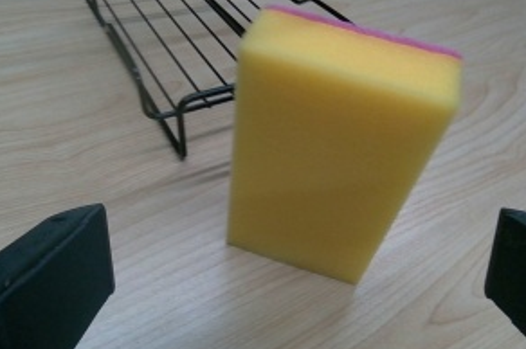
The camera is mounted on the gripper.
In reality, the sponge is 7 cm wide.
